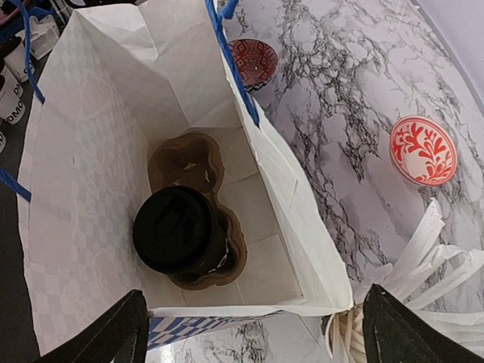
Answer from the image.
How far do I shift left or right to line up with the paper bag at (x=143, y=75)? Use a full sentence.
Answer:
Lining my fingers up with the paper bag at (x=143, y=75) takes a sideways move of 11.5 centimetres to the left.
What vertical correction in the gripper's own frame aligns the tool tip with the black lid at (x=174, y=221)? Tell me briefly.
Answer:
Shift 6.8 centimetres down.
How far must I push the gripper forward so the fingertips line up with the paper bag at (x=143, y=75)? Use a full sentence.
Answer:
The along-axis distance from the fingertips to the paper bag at (x=143, y=75) works out to 22.1 centimetres.
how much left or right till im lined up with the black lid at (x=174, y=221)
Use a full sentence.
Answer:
The left/right gap between the gripper fingers and the black lid at (x=174, y=221) measures 7.4 centimetres to the left.
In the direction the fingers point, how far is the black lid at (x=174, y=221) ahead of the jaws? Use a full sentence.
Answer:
In the pointing direction, the distance still to close between the jaws and the black lid at (x=174, y=221) is 14.1 centimetres.
